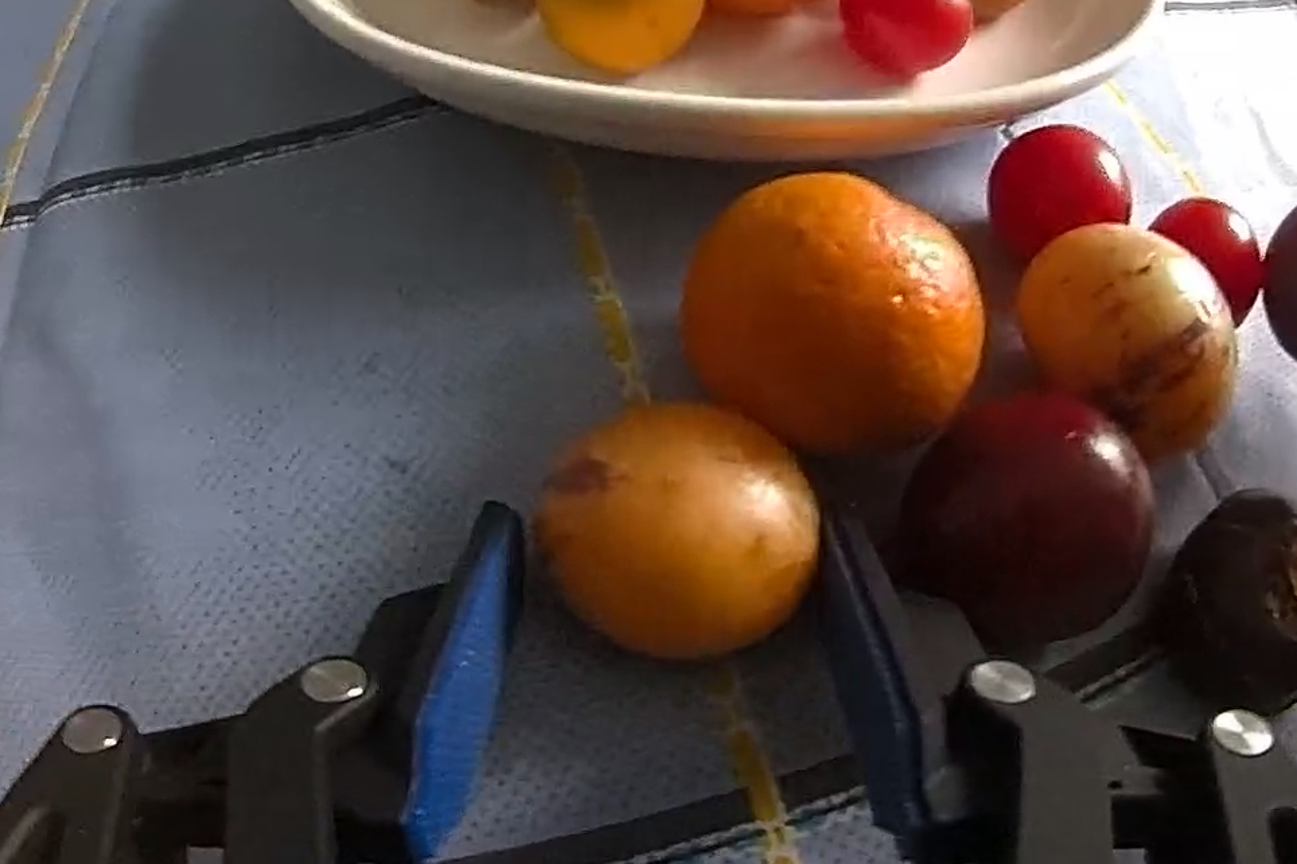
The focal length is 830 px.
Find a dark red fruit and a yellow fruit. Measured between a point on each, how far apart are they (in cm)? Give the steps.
Dark red fruit: pixel (1028, 513), depth: about 10.2 cm
Yellow fruit: pixel (678, 526), depth: about 10.4 cm
Gap in the image plane: about 4.7 cm
Depth gap = 10.4 - 10.2 = 0.2 cm
Total distance = sqrt(gap in the image plane^2 + depth gap^2) = sqrt(4.7^2 + 0.2^2) = 4.7 cm
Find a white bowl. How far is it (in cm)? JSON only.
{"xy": [436, 67], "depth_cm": 14.3}
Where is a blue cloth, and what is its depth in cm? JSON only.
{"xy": [140, 269], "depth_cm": 16.1}
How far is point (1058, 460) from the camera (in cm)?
10.3
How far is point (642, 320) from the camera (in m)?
0.16
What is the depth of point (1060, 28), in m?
0.20
